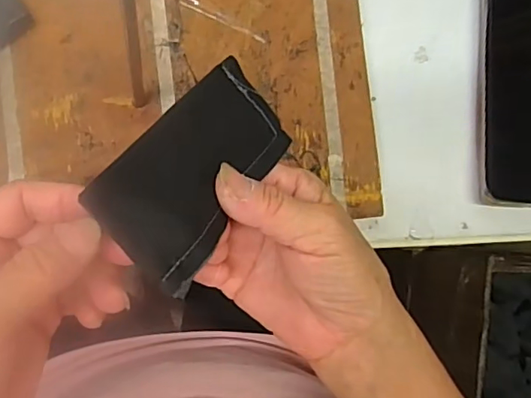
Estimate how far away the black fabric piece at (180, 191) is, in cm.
23.7
